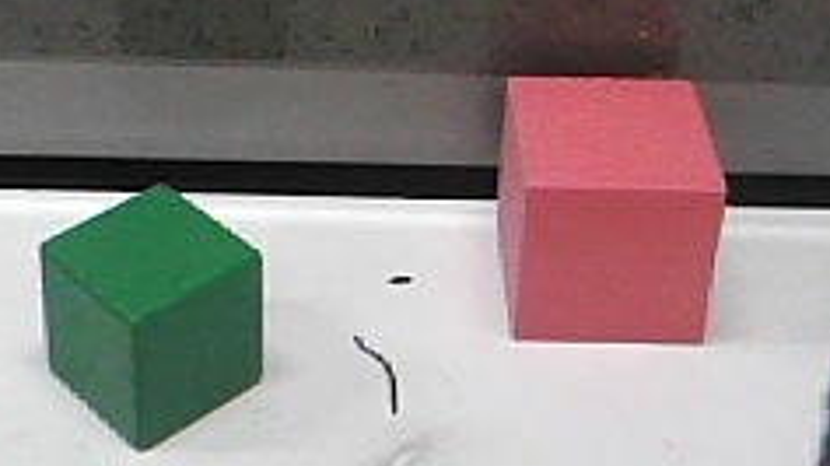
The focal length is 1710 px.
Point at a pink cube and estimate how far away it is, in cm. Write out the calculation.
Pixel: (611, 176)
Opposite edges: (607, 336), (614, 77)
Size in pixels = √((614 − 607)² + (336 − 77)²) = 259 px
Real size ≈ 8.1 cm
Depth = focal length × real size / size in pixels = 1710 × 8.1 / 259 = 53.5 cm
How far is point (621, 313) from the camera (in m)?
0.53
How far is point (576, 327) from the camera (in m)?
0.53
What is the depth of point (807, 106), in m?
0.57
